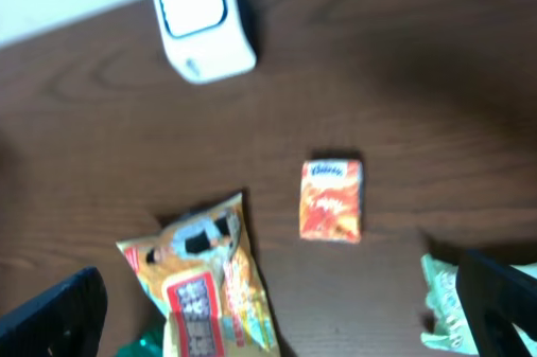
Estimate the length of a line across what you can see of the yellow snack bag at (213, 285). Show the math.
Real size: about 9.7 cm
Opposite edges: (152, 301), (257, 275)
Size in pixels = sqrt((257 - 152)^2 + (301 - 275)^2) = 108 px
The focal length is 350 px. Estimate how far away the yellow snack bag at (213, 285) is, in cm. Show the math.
Distance from the camera = focal length * real size / size in pixels = 350 * 9.7 / 108 = 31.4 cm
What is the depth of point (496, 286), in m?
0.08
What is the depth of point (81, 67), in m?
0.46
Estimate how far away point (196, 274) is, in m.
0.31
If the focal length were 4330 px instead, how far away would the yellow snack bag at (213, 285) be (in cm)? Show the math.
Distance from the camera = focal length * real size / size in pixels = 4330 * 9.7 / 108 = 388.9 cm
